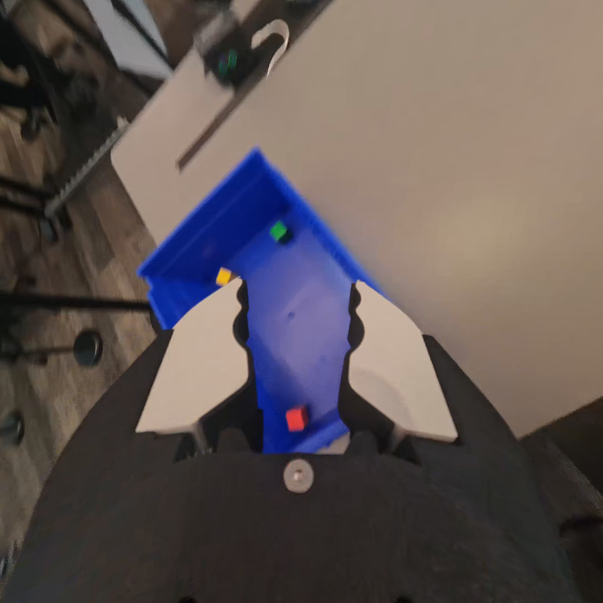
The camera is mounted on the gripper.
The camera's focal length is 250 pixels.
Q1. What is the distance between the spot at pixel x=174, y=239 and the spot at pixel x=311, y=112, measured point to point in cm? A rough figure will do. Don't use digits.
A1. Twenty-six centimetres.

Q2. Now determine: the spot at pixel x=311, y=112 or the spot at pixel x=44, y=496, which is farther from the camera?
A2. The spot at pixel x=311, y=112.

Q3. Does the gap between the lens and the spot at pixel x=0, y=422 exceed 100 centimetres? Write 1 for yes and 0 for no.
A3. 1

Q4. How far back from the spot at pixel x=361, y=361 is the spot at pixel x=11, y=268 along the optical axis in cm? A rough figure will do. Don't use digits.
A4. One hundred ninety-four centimetres.

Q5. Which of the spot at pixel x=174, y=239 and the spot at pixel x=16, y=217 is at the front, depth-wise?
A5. The spot at pixel x=174, y=239.

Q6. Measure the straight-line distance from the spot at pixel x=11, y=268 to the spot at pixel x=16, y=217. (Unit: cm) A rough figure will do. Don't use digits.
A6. Forty-two centimetres.

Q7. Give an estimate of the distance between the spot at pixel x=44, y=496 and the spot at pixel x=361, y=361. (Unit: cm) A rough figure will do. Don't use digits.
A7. Eight centimetres.

